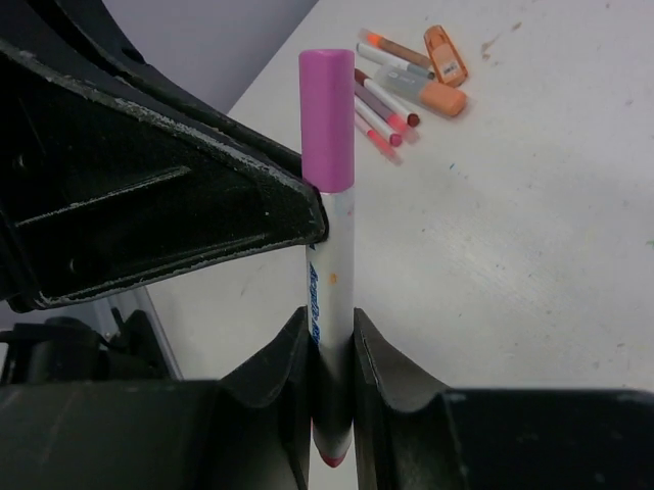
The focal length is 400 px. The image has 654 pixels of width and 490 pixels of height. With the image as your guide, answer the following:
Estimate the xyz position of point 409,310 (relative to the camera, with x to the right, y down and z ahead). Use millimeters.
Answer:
(60, 49, 329)

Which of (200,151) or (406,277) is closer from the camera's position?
(200,151)

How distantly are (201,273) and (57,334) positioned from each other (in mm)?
164

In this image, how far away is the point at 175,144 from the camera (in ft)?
0.304

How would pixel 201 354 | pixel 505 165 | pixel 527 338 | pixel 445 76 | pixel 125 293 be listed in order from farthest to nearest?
pixel 125 293 → pixel 201 354 → pixel 445 76 → pixel 505 165 → pixel 527 338

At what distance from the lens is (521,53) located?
358 mm

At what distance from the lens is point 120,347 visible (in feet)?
1.641

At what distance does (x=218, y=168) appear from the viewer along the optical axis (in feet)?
0.306

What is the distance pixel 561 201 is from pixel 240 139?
27.2 centimetres

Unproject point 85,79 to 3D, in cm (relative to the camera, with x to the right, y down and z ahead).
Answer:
(-5.8, -4.0, 9.2)

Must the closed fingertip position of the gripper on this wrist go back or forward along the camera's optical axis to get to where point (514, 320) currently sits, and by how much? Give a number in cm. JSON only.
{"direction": "forward", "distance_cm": 13.5}

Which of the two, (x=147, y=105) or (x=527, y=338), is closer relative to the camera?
(x=147, y=105)

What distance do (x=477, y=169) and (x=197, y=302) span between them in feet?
1.111

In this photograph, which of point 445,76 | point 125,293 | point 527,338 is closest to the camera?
point 527,338

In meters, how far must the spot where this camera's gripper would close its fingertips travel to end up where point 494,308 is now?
0.189

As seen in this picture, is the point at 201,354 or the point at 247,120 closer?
the point at 201,354

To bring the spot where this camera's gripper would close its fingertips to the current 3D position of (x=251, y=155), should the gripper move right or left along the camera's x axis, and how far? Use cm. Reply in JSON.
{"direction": "left", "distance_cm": 1.8}

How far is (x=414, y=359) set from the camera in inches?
12.30

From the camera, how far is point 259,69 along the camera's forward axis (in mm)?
615

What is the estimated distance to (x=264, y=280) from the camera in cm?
42.9

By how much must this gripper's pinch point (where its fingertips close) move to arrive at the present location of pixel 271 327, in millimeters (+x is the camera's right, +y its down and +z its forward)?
(-62, 58, 251)

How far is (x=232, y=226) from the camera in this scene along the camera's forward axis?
9.8 centimetres

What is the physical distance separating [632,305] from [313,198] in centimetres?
25.3

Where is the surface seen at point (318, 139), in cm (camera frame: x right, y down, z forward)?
(-0.4, -2.4, 8.5)

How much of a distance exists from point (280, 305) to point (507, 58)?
317 mm

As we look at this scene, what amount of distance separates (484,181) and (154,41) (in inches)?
18.14

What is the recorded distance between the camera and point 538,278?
285 mm
